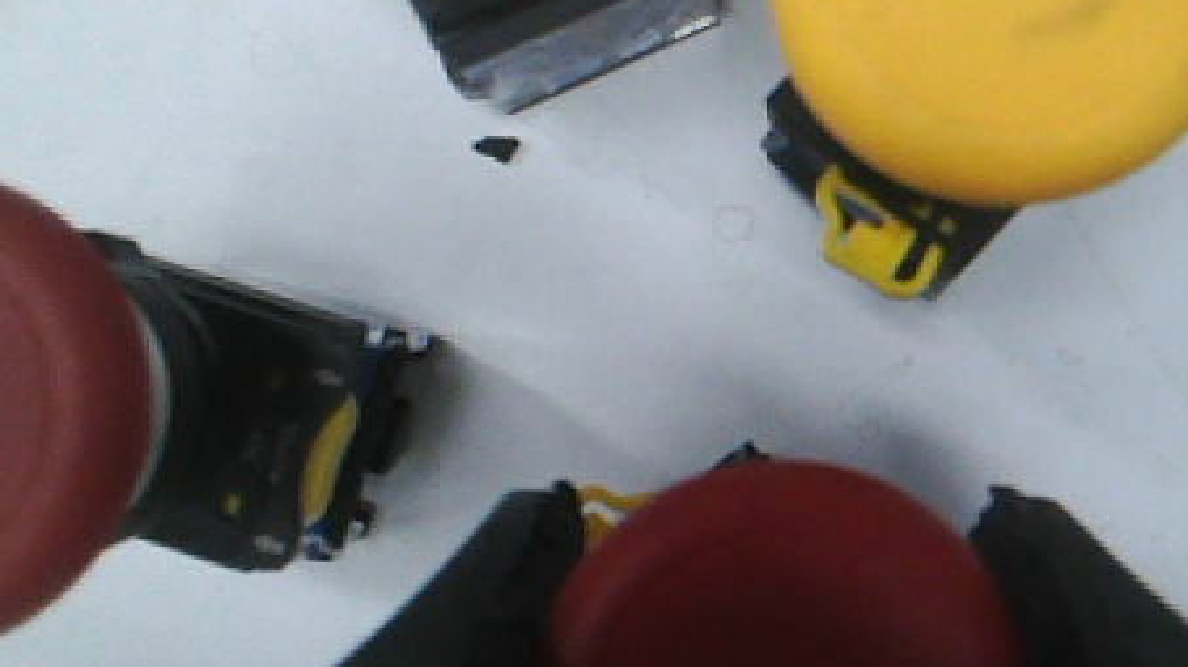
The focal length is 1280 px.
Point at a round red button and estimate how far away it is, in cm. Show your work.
Pixel: (45, 391)
Opposite edges: (44, 210), (44, 605)
Size in pixels = 605 - 210 = 395 px
True size ~ 3.1 cm
Distance from the camera = focal length * true size / size in pixels = 1280 * 3.1 / 395 = 10.0 cm
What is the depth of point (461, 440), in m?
0.17
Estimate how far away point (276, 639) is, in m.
0.17
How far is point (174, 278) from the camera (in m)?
0.14
